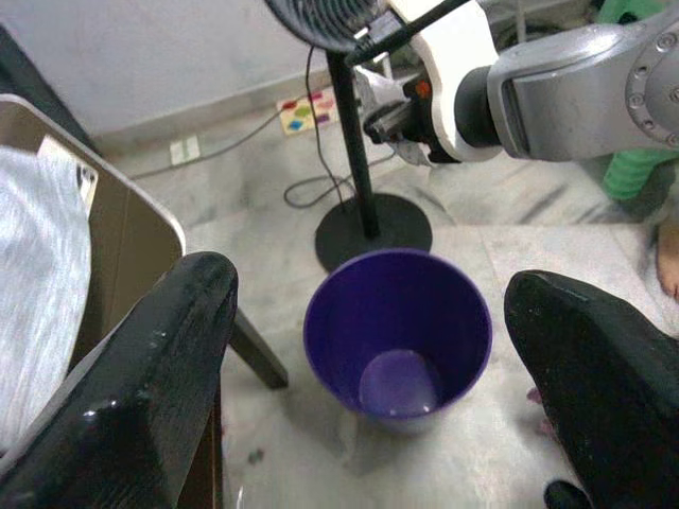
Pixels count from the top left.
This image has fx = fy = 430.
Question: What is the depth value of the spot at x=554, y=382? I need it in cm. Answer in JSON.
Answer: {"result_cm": 8.3}

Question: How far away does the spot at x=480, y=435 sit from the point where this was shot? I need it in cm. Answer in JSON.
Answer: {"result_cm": 79.3}

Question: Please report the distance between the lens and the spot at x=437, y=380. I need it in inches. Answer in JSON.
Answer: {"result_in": 32.8}

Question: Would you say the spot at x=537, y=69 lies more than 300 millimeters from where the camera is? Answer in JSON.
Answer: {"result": false}

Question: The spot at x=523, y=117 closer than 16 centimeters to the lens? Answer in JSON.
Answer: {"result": false}

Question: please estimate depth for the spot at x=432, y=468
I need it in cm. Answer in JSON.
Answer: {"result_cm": 77.4}

